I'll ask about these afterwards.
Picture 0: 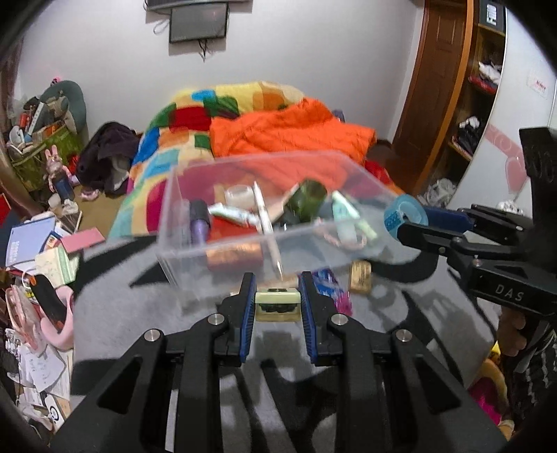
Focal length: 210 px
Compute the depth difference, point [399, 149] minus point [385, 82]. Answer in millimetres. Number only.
465

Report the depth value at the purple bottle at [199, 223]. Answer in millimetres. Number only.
242

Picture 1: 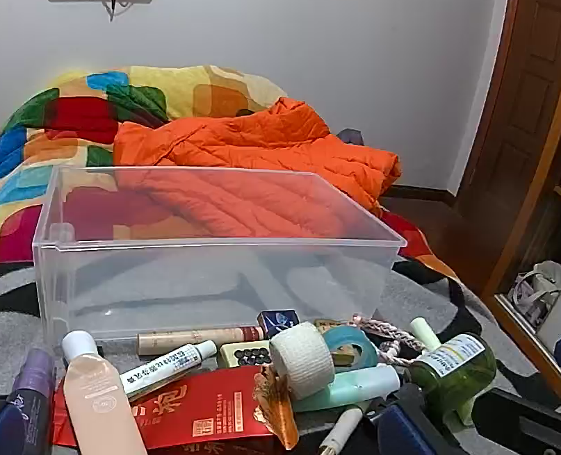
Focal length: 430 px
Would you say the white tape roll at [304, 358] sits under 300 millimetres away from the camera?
Yes.

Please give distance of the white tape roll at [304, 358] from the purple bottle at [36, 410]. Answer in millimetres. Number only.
139

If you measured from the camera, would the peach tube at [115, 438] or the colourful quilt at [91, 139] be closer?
peach tube

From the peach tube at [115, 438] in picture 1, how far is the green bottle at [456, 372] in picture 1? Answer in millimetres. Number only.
195

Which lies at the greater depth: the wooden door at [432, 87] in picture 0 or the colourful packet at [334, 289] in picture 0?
wooden door

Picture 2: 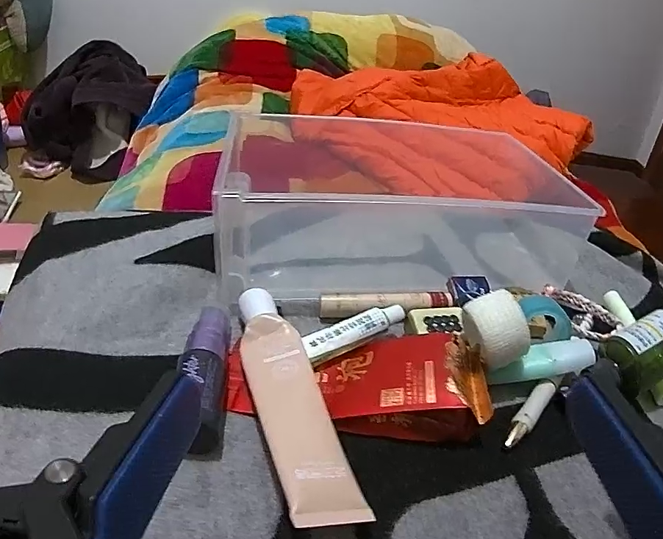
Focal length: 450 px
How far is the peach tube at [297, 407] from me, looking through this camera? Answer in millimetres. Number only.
192

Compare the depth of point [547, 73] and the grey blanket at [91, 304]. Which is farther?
point [547, 73]

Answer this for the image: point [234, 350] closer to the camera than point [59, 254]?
Yes.

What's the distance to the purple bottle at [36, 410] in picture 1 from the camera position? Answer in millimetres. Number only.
168

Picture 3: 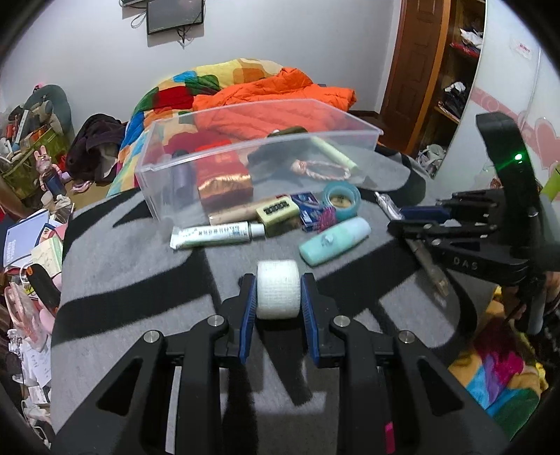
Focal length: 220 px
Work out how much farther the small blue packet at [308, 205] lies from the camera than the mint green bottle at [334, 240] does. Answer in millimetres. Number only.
41

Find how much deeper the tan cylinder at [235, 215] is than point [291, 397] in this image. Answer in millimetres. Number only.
97

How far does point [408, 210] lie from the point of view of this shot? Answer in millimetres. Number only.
198

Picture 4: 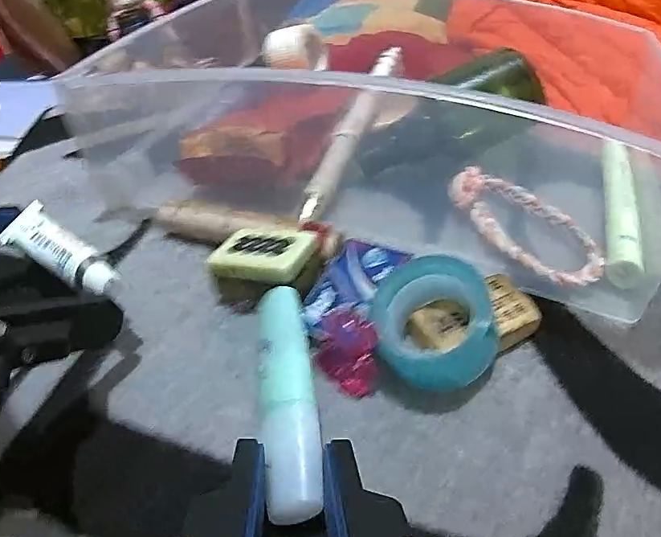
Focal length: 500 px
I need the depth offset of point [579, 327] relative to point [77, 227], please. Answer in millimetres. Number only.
-66

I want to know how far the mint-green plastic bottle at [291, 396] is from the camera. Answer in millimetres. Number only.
129

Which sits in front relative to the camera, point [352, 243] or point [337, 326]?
point [337, 326]

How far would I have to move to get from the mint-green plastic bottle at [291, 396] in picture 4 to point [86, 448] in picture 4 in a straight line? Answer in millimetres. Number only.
73

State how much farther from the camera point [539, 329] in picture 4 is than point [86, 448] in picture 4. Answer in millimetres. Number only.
23

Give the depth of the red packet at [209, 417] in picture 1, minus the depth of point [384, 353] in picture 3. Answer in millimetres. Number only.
130

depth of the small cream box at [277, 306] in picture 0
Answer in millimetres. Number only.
106

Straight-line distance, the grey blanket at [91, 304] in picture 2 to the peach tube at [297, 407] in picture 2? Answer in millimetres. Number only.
149

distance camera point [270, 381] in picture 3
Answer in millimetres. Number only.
106

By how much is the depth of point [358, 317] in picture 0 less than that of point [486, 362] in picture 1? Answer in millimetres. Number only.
49

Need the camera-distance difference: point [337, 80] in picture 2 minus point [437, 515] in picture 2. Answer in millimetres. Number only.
566

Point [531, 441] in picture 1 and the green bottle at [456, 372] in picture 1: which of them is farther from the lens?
green bottle at [456, 372] in picture 1

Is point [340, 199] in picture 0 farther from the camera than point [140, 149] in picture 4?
Yes.

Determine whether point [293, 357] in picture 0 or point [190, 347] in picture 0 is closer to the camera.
point [190, 347] in picture 0

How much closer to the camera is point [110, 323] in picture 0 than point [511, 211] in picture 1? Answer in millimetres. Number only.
2013

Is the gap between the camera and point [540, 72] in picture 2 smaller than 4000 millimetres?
Yes.

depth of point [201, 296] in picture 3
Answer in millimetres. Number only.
148

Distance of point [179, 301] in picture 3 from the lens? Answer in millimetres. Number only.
142

